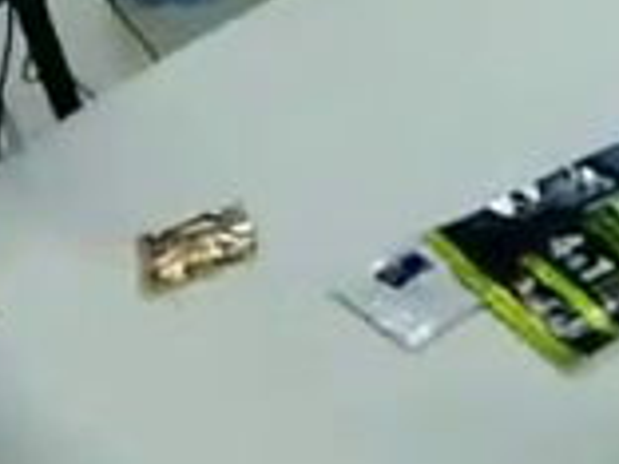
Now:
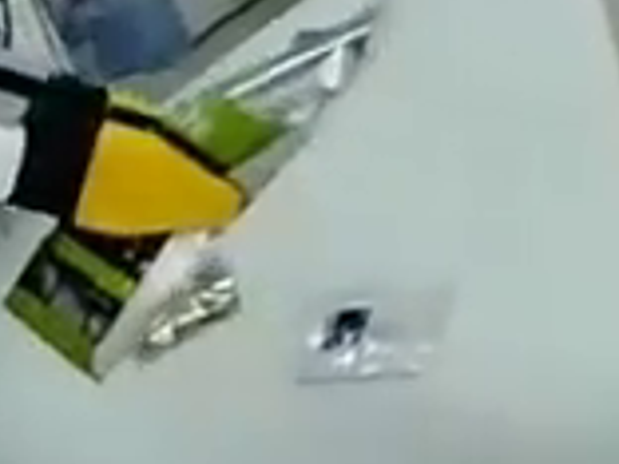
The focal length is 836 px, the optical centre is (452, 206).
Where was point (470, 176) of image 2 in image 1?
[501, 158]
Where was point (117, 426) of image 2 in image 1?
[119, 356]
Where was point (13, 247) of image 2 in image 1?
[25, 162]
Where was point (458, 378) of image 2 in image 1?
[470, 356]
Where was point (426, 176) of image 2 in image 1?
[457, 151]
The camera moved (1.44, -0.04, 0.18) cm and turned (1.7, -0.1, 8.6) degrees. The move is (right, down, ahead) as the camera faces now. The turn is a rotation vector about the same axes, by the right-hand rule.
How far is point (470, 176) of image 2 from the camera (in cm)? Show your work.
Match in image 1: (501, 158)
Lens distortion: small
Corrected for the turn = (501, 158) rotated by (-1.7, 0.1, -8.6) degrees = (497, 176)
Parallax in x = 497 - 470 = 27 px
Pixels from centre = 497 - 452 = 45 px
Depth = (focal length * move right - pixels from centre * move ahead) / parallax = (836 * 1.44 - 45 * 0.18) / 27 = (1203.84 - 8.1) / 27 = 1195.74 / 27 = 44.3 cm
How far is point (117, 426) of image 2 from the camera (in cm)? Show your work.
Match in image 1: (119, 356)
Lens distortion: too large to triangulate
Estimated depth ~ 35.7 cm
